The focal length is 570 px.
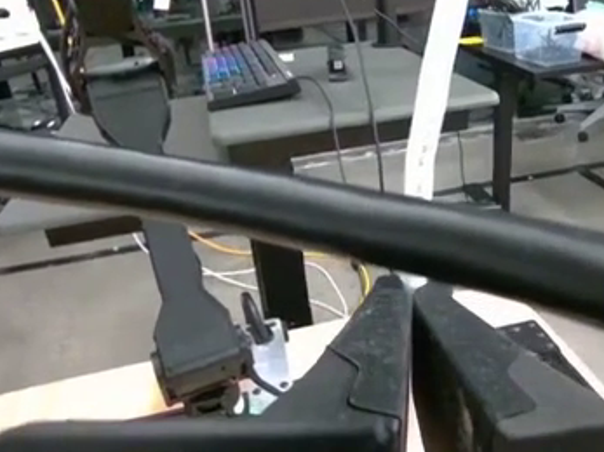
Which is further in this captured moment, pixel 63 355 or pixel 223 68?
pixel 63 355

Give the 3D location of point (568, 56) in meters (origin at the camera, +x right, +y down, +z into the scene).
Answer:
(0.961, -0.612, 1.921)

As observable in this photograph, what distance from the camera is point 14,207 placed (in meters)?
0.869

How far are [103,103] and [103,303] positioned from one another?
1925mm

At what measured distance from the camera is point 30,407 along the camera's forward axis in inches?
27.23

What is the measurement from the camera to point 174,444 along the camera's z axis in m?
0.035

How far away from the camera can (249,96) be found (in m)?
0.929

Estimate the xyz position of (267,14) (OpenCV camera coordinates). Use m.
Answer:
(-0.161, -1.022, 2.702)

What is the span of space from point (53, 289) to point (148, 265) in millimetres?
390

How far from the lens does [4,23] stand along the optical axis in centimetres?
260.6

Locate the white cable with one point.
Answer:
(437,79)

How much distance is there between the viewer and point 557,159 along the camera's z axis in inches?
119.02

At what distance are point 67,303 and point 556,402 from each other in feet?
8.155

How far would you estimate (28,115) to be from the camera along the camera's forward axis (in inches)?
127.79

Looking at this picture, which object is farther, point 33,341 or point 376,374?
point 33,341

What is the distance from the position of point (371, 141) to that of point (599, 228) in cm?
189.6

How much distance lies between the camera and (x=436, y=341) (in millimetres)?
78

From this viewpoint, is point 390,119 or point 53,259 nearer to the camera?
point 390,119
